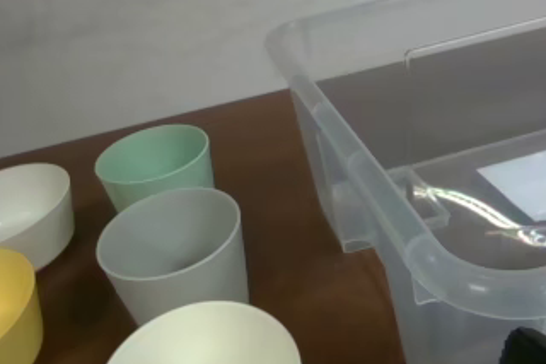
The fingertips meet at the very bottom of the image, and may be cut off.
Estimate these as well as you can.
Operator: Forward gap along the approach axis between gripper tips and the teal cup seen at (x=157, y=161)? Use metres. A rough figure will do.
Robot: 0.29 metres
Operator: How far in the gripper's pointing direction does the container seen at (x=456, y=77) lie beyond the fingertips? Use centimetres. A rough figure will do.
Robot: 32 centimetres
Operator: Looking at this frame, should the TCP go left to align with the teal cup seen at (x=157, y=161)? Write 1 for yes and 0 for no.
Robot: 1
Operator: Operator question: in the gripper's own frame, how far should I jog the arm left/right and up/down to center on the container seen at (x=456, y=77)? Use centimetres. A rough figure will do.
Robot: right by 16 centimetres, then down by 5 centimetres
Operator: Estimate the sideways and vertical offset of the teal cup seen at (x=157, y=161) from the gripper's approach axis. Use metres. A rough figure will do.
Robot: left by 0.06 metres, then down by 0.10 metres
